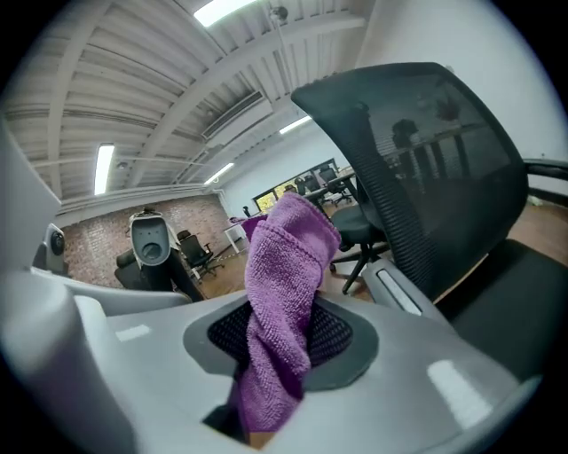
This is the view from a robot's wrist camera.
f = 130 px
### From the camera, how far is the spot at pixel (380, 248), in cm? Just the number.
85.7

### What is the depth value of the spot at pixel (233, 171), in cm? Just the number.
447.9

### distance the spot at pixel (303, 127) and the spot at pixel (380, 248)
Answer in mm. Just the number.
4192

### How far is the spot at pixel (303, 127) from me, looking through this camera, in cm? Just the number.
359.1

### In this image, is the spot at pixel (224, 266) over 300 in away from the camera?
No.

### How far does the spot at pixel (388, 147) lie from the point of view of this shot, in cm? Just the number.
13.3

